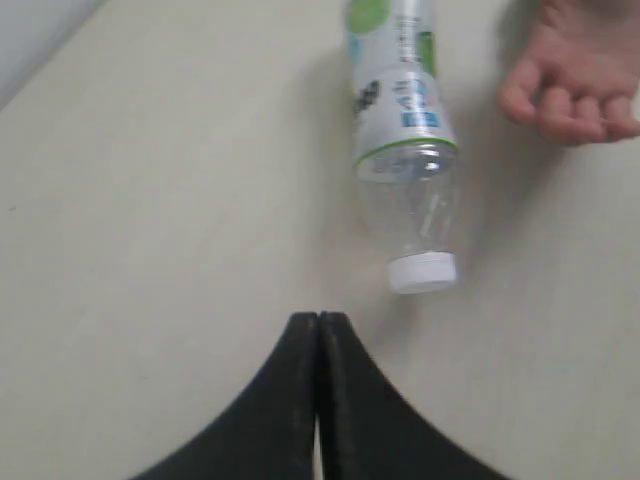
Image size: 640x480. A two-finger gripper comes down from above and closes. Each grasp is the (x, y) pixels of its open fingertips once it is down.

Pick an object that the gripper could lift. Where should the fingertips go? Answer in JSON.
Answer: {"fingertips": [[358, 249], [481, 295]]}

